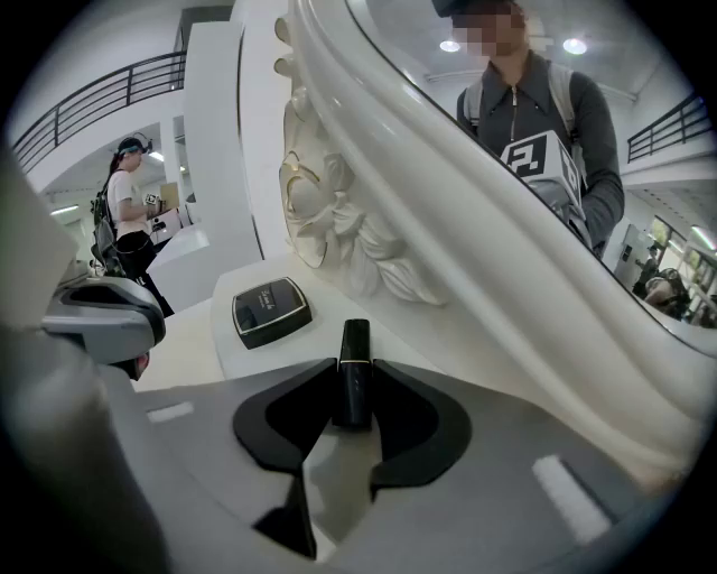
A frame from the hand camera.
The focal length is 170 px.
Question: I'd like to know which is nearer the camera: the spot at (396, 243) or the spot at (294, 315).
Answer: The spot at (396, 243), I think.

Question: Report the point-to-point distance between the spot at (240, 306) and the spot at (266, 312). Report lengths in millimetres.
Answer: About 32 millimetres, straight-line.

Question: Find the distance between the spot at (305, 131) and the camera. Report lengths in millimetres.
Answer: The camera is 119 millimetres from the spot at (305, 131).

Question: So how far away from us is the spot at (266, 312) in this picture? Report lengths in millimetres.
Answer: Looks like 134 millimetres.

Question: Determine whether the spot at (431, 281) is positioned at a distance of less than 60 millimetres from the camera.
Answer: no

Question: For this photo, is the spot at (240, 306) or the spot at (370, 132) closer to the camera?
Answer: The spot at (370, 132) is nearer the lens.

